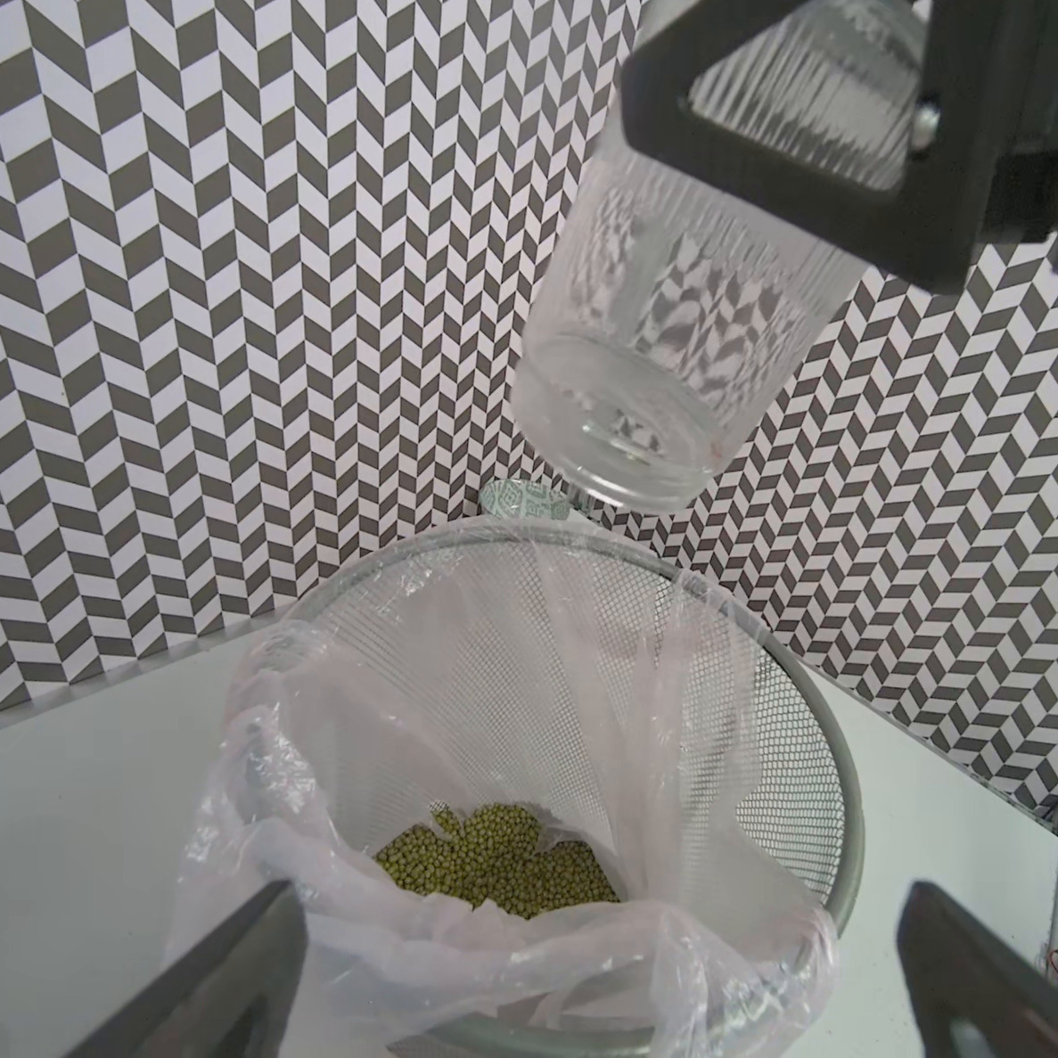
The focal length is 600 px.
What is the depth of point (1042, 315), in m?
0.534
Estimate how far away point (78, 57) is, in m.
0.337
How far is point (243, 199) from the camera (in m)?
0.425
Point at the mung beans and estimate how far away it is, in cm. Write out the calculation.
Location: (496, 858)
Edge pixels: (402, 834), (609, 883)
Apparent size = sqrt((609 - 402)^2 + (883 - 834)^2) = 213 px
Actual size: about 13.2 cm
Depth = focal length * actual size / apparent size = 600 * 13.2 / 213 = 37.2 cm
